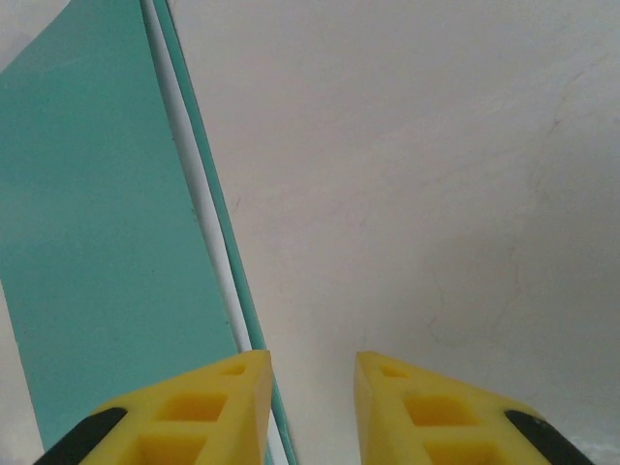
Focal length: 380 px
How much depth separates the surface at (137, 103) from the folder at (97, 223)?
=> 3.6 cm.
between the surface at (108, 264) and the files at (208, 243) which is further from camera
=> The surface at (108, 264).
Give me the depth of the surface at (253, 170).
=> 16.3 cm.
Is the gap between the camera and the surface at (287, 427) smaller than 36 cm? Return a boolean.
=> True
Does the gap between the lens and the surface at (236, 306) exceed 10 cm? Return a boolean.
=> True
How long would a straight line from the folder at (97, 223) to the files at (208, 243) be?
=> 10.1 cm.
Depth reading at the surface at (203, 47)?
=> 17.1 cm.
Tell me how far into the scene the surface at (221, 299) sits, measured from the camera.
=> 18.3 cm.
